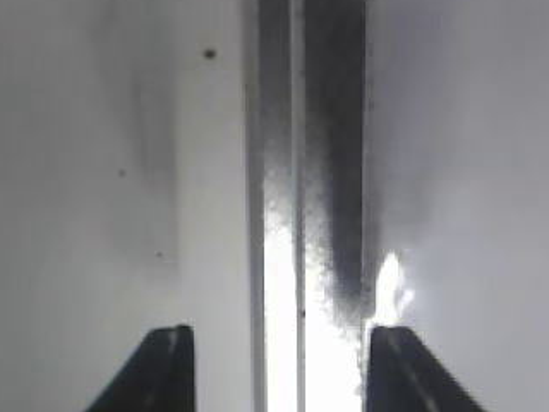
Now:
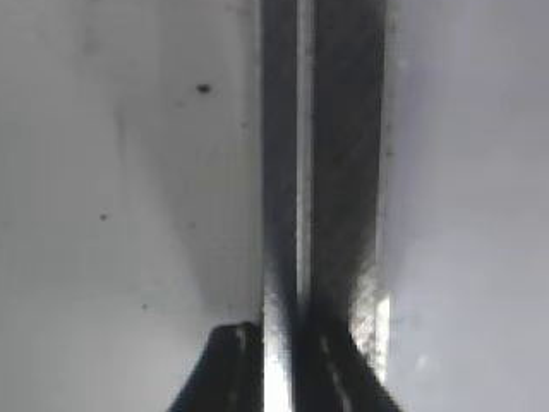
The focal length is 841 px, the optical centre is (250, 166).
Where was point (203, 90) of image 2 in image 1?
[208, 55]
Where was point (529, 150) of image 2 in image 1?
[494, 105]
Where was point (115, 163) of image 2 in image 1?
[133, 120]
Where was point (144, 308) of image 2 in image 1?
[158, 251]
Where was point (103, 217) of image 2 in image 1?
[122, 168]
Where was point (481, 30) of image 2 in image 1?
out of view
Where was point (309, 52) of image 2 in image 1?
[302, 19]
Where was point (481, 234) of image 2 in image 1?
[454, 181]
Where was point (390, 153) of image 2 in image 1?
[373, 109]
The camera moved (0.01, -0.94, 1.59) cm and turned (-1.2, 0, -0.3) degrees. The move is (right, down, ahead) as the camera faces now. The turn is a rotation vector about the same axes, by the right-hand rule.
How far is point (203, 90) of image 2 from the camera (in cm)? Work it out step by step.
Same point in image 1: (208, 55)
Lens distortion: small
With the camera's turn undone = (208, 55) rotated by (1.2, 0, 0.3) degrees = (209, 37)
Parallax in y = 37 - 90 = -53 px
Pixels from centre = 37 - 166 = -129 px
Depth = (focal length * move down - pixels from centre * move ahead) / parallax = (841 * (-0.94) - (-129) * 1.59) / (-53) = (-790.54 - (-205.11)) / (-53) = -585.43 / (-53) = 11.0 cm
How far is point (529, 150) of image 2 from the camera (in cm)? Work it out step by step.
Same point in image 1: (494, 105)
Lens distortion: small
With the camera's turn undone = (494, 105) rotated by (1.2, 0, 0.3) degrees = (495, 89)
Parallax in y = 89 - 150 = -61 px
Pixels from centre = 89 - 166 = -77 px
Depth = (focal length * move down - pixels from centre * move ahead) / parallax = (841 * (-0.94) - (-77) * 1.59) / (-61) = (-790.54 - (-122.43)) / (-61) = -668.11 / (-61) = 11.0 cm
